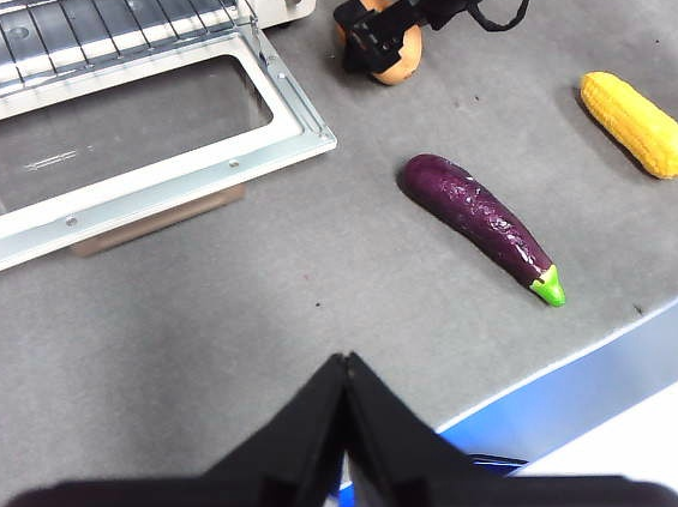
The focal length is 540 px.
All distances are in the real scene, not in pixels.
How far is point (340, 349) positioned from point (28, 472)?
0.720ft

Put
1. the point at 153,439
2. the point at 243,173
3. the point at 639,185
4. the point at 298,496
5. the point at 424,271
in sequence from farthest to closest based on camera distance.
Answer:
the point at 639,185, the point at 424,271, the point at 243,173, the point at 153,439, the point at 298,496

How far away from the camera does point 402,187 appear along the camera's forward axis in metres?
0.482

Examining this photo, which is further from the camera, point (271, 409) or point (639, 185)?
point (639, 185)

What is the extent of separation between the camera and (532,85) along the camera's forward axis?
556 mm

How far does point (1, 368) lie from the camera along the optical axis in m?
0.377

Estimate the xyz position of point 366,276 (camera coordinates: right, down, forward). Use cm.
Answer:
(2.2, 1.8, 44.0)

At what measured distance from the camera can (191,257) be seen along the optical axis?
42.9 cm

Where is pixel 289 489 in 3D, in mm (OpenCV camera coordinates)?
(-6, 30, 69)

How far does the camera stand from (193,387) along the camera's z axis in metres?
0.386

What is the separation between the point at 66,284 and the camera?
16.07 inches

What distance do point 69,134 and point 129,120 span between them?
49mm

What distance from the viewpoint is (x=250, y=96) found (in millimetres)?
504

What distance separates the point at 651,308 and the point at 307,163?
0.315 m

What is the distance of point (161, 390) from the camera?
382 millimetres

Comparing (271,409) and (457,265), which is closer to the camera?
(271,409)

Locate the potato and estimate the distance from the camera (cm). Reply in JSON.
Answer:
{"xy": [405, 67], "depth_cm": 50.7}

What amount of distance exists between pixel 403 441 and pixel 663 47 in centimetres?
67.4
